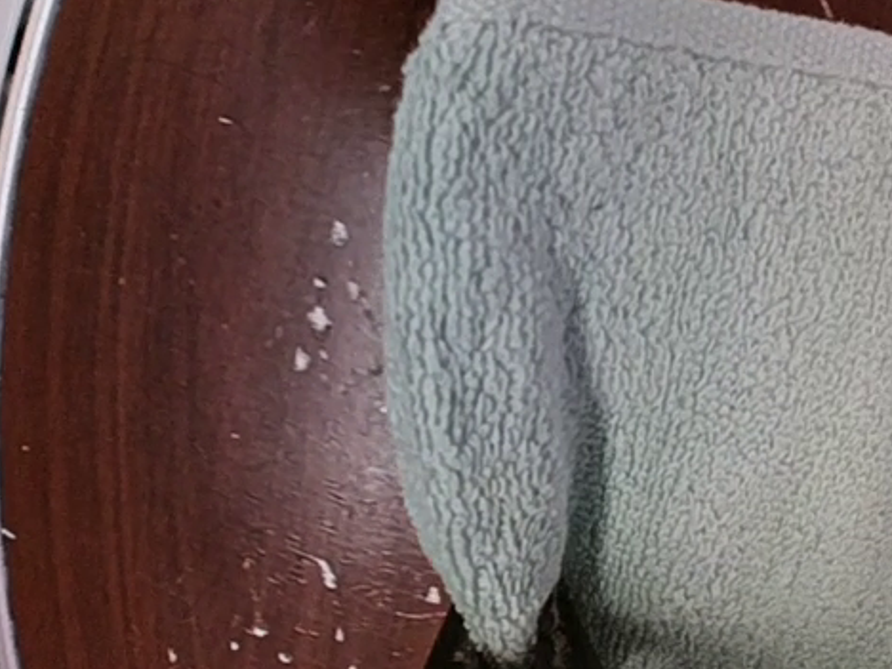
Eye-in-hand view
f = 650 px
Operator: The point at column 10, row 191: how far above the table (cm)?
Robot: Its height is 0.0 cm.
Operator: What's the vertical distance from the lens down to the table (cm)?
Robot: It's 9.7 cm up.
